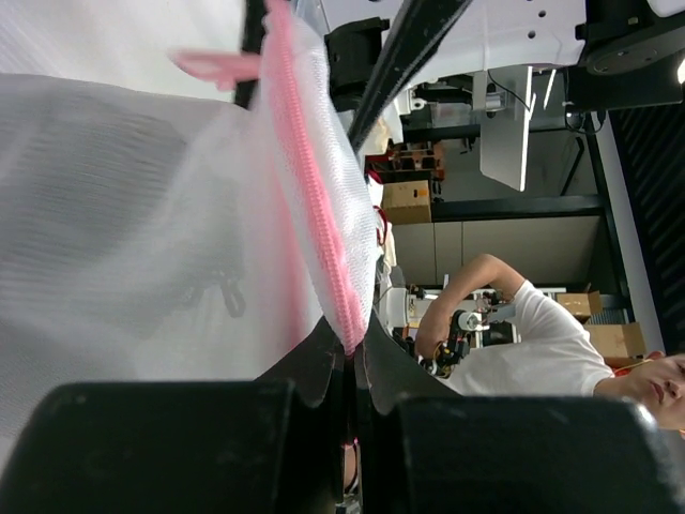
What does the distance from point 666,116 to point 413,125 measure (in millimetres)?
2944

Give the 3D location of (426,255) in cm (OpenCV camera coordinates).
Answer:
(82.6, -2.4, 440.6)

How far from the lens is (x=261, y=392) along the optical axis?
35mm

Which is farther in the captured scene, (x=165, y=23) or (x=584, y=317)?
(x=584, y=317)

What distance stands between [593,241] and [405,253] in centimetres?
189.2

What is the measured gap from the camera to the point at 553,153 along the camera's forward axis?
510.7cm

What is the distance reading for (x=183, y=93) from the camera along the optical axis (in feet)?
1.11

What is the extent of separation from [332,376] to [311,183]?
0.05m

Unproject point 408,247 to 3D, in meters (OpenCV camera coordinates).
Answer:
(0.633, -0.103, 4.393)

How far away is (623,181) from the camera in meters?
4.13

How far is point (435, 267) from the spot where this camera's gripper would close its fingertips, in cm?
439.5

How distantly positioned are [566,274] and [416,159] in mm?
2382

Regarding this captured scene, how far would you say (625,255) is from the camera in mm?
3764

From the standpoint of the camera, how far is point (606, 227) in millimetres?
4093

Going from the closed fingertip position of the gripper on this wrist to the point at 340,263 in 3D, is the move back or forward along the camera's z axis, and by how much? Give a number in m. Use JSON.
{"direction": "back", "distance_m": 0.043}

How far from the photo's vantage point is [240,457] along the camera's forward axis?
3.1 cm

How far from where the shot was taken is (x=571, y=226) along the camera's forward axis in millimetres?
4152

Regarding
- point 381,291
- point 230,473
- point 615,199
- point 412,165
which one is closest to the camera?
point 230,473

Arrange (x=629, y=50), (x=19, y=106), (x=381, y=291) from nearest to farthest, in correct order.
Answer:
(x=19, y=106) → (x=629, y=50) → (x=381, y=291)

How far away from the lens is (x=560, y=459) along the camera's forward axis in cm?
3.0

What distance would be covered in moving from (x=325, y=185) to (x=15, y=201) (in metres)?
0.17

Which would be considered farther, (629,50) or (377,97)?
(629,50)

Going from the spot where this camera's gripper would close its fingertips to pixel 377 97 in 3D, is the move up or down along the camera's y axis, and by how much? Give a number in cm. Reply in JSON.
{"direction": "up", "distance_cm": 8.0}

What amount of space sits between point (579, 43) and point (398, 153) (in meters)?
5.49

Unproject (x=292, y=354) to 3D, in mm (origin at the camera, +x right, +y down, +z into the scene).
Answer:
(-12, 22, 94)

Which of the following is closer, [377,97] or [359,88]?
[377,97]

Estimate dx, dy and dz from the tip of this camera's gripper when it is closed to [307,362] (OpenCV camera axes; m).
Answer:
(-0.010, 0.003, -0.060)
